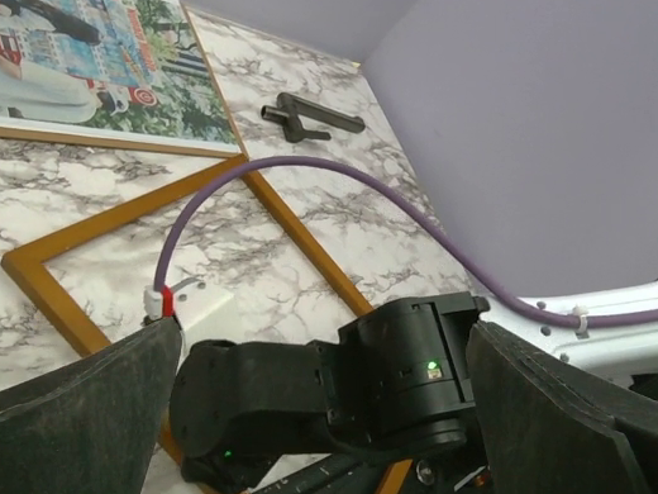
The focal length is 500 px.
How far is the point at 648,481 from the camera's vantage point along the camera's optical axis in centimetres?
5.9

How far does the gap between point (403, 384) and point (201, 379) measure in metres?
0.11

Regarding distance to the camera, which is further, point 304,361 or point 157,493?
point 157,493

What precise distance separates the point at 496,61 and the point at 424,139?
201 mm

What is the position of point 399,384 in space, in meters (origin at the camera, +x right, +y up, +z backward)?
(0.037, -0.073, -0.259)

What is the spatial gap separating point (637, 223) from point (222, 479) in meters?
0.74

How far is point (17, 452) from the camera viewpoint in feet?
0.24

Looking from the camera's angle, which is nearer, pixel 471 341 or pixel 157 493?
pixel 471 341

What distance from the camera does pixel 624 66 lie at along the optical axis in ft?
2.56

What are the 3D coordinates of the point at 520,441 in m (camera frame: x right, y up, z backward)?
(0.041, -0.041, -0.102)

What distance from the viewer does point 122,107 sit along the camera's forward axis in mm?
614

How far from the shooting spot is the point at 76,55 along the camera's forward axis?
611 millimetres

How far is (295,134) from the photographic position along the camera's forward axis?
79.4 cm

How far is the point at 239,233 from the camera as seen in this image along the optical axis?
2.079 feet

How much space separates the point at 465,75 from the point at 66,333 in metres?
0.84

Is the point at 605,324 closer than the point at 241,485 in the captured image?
Yes

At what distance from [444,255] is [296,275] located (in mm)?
379

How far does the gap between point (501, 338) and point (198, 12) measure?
85.6 centimetres

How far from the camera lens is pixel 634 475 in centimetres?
6.1

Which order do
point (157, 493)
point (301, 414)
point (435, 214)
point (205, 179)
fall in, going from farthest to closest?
point (435, 214), point (205, 179), point (157, 493), point (301, 414)

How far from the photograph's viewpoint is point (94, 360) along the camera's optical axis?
0.347 ft

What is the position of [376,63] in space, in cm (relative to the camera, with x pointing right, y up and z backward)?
(10.6, 40.7, -111.9)

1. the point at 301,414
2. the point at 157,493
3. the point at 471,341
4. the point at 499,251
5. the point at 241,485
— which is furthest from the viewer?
the point at 499,251
